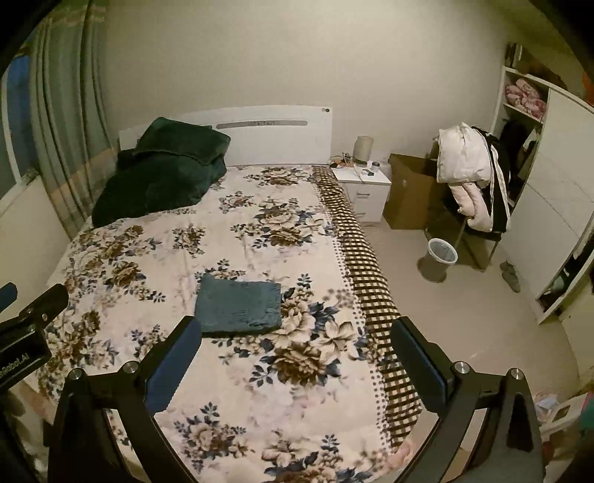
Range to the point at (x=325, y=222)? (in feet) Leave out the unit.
4.0
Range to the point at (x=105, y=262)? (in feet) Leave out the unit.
3.0
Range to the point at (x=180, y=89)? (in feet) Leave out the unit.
4.4
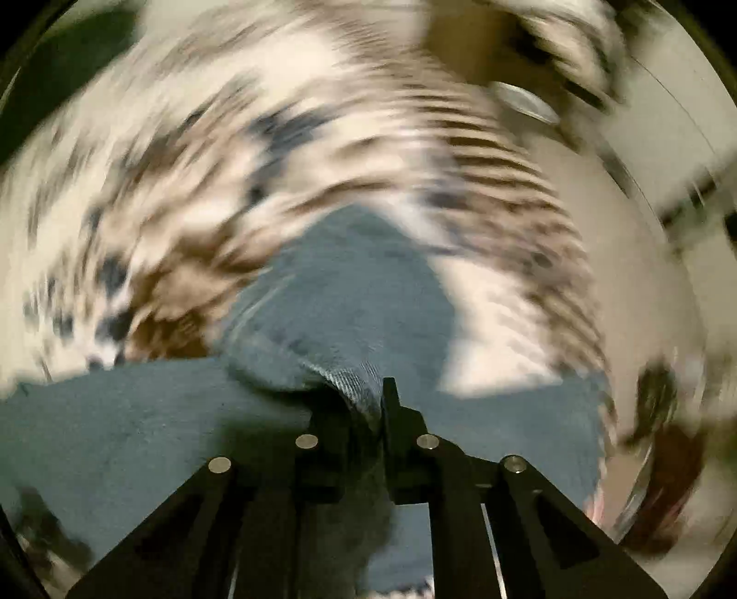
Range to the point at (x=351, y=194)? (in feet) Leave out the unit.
0.6
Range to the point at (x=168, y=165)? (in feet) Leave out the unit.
0.6
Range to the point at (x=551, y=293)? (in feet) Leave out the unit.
0.7
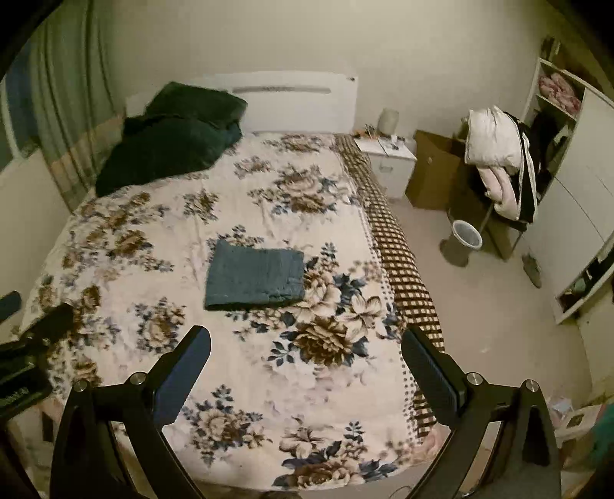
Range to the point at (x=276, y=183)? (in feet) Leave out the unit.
3.8
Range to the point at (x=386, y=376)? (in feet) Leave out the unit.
2.0
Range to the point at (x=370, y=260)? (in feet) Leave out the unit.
2.8
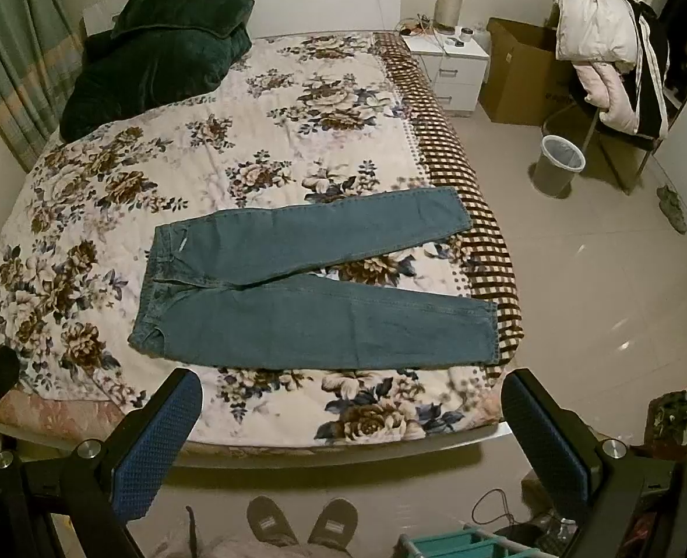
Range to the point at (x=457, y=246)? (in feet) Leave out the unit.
3.1
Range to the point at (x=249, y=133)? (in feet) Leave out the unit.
4.0
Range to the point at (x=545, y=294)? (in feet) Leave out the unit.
4.9
